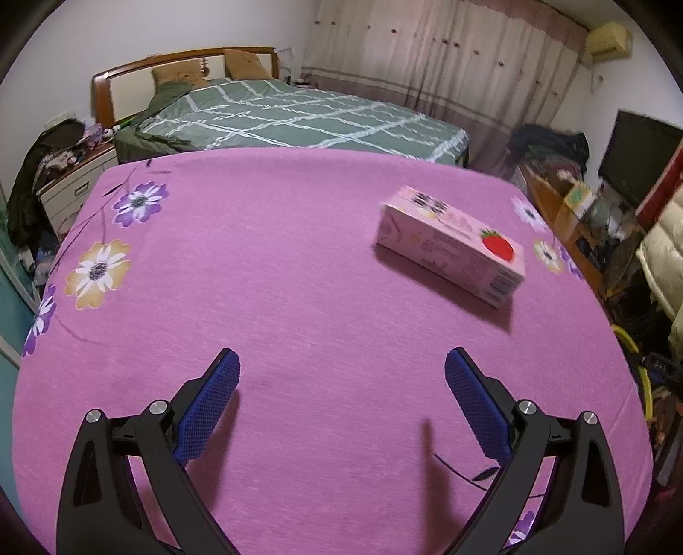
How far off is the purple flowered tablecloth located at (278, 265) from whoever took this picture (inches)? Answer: Estimated at 7.1 inches.
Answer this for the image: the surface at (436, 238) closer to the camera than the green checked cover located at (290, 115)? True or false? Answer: True.
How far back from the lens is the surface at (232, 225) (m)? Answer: The camera is 0.201 meters from the surface at (232, 225).
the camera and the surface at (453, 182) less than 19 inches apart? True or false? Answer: True.
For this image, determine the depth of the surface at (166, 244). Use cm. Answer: The depth is 17.7 centimeters.
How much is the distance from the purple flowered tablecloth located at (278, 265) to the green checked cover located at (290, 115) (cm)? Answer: Estimated: 131.5 centimeters.
